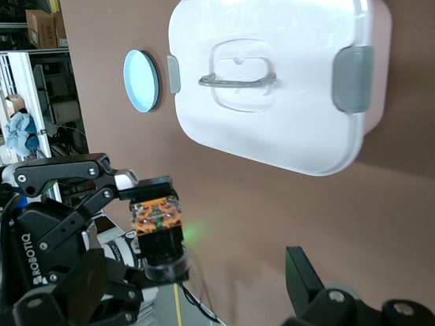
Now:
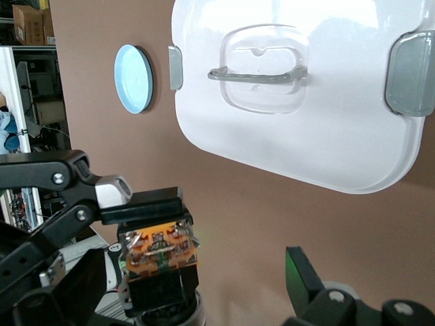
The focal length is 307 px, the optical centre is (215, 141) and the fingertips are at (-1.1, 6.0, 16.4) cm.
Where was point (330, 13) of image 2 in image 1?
[289, 31]
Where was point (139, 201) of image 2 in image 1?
[142, 185]
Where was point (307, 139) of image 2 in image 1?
[280, 132]
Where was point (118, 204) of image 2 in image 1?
[129, 187]
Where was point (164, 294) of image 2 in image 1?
[160, 244]
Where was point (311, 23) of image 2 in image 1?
[277, 38]
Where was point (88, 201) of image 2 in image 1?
[110, 185]
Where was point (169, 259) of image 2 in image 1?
[162, 221]
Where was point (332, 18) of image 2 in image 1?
[291, 35]
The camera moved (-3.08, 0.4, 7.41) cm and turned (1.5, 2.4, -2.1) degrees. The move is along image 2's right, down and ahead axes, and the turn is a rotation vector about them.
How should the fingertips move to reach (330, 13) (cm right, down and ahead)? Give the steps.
Match in image 1: (289, 31)
Lens distortion: small
Without the rotation = (289, 31) rotated by (-1.5, -2.4, 2.1) degrees = (279, 43)
Disparity in x = 279 − 330 = -51 px
Pixels from centre = 279 − 215 = 64 px
Depth = (focal length × move right − pixels from centre × move ahead) ÷ disparity = (307 × (-3.08) − 64 × 7.41) ÷ (-51) = (-945.56 − 474.24) ÷ (-51) = -1419.8 ÷ (-51) = 27.8 cm
Right of the camera = (x − centre x) × depth ÷ focal length = (330 − 215) × 27.8 ÷ 307 = 10.4 cm
Down from the camera = (y − centre y) × depth ÷ focal length = (13 − 141) × 27.8 ÷ 307 = -11.6 cm
Offset = (right, down, depth) − fingertips = (10.4, -11.6, 27.8) − (-1.1, 6.0, 16.4) = (11.5, -17.6, 11.4) cm
Would the fingertips close on that exact spot? no
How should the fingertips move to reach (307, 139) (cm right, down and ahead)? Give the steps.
Match in image 1: (280, 132)
Lens distortion: small
Without the rotation = (280, 132) rotated by (-1.5, -2.4, 2.1) degrees = (267, 142)
Disparity in x = 267 − 307 = -40 px
Pixels from centre = 267 − 215 = 52 px
Depth = (focal length × move right − pixels from centre × move ahead) ÷ disparity = (307 × (-3.08) − 52 × 7.41) ÷ (-40) = (-945.56 − 385.32) ÷ (-40) = -1330.88 ÷ (-40) = 33.3 cm
Right of the camera = (x − centre x) × depth ÷ focal length = (307 − 215) × 33.3 ÷ 307 = 10.0 cm
Down from the camera = (y − centre y) × depth ÷ focal length = (139 − 141) × 33.3 ÷ 307 = -0.2 cm
Offset = (right, down, depth) − fingertips = (10.0, -0.2, 33.3) − (-1.1, 6.0, 16.4) = (11.1, -6.2, 16.9) cm
Would the fingertips close on that exact spot? no
